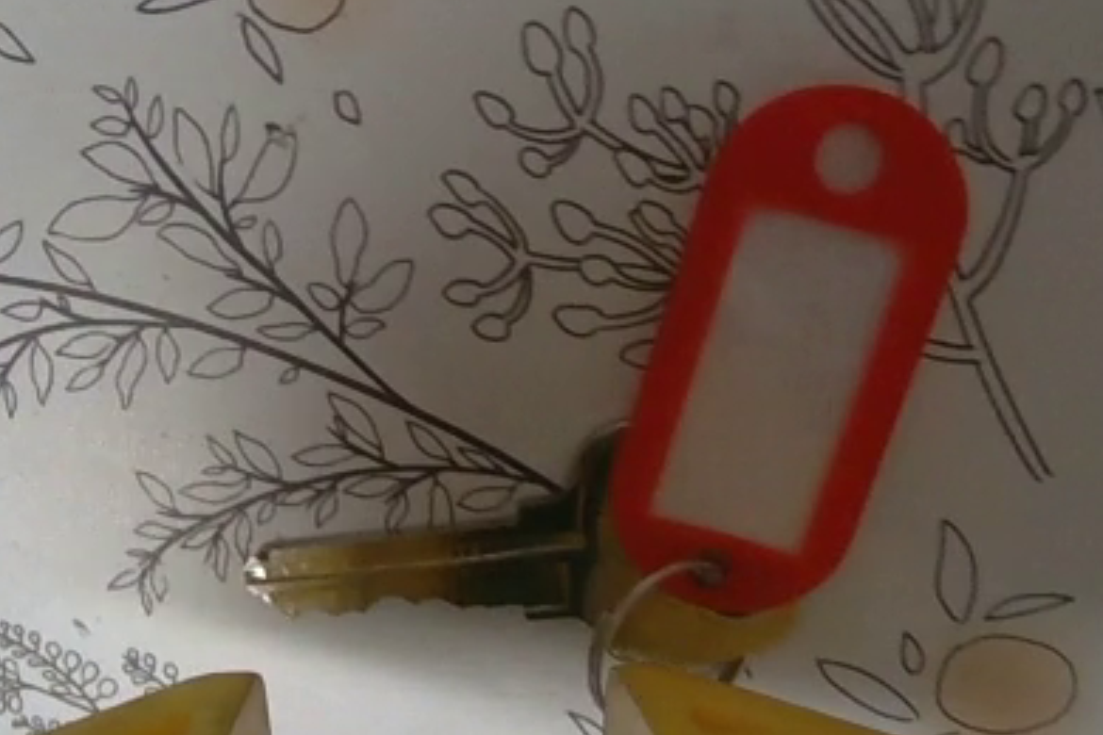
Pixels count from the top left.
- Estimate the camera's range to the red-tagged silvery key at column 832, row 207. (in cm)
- 9.5 centimetres.
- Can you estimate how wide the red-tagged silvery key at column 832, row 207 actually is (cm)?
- 2.2 centimetres.
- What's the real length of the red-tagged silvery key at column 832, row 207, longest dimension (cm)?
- 4.9 centimetres.
